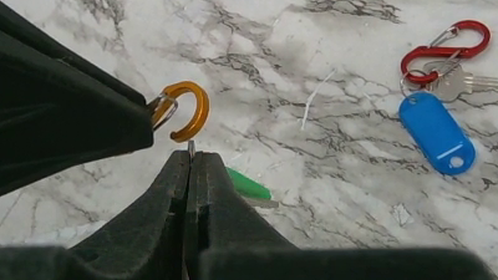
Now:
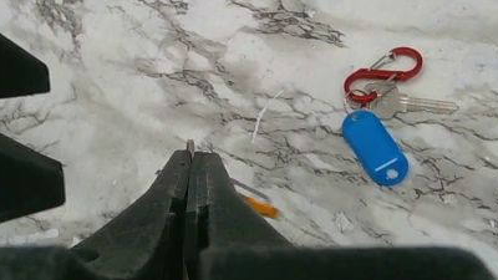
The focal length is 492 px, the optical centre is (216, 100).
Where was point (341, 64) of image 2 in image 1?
[398, 41]
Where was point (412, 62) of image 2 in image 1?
[478, 37]
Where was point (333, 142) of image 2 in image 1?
[389, 128]
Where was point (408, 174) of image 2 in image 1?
[475, 162]
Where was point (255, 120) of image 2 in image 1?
[304, 105]
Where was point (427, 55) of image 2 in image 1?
[496, 28]
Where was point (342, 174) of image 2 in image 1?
[400, 163]
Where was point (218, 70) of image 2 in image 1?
[264, 53]
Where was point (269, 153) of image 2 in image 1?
[320, 141]
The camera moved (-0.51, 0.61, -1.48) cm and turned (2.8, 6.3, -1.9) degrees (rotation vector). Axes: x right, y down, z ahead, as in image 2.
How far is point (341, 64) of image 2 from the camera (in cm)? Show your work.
In image 1: (398, 41)
Lens distortion: small
With the camera's turn undone = (398, 41) rotated by (-2.8, -6.3, 1.9) degrees = (339, 72)
Disparity in y = 72 - 64 = 8 px, too small to triangulate
Depth ≈ 31.3 cm
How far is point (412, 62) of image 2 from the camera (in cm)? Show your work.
In image 1: (478, 37)
Lens distortion: small
With the camera's turn undone = (478, 37) rotated by (-2.8, -6.3, 1.9) degrees = (413, 71)
Disparity in y = 71 - 62 = 9 px, too small to triangulate
Depth ≈ 30.0 cm
